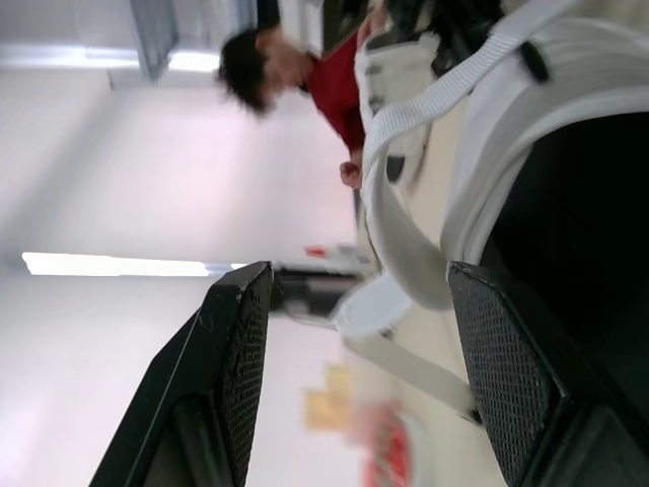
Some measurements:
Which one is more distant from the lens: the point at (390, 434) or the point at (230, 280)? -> The point at (390, 434)
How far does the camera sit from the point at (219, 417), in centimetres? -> About 6.1 cm
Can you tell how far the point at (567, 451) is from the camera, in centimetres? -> About 5.9 cm
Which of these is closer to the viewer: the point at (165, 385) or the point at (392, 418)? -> The point at (165, 385)
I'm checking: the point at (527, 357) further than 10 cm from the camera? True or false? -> False
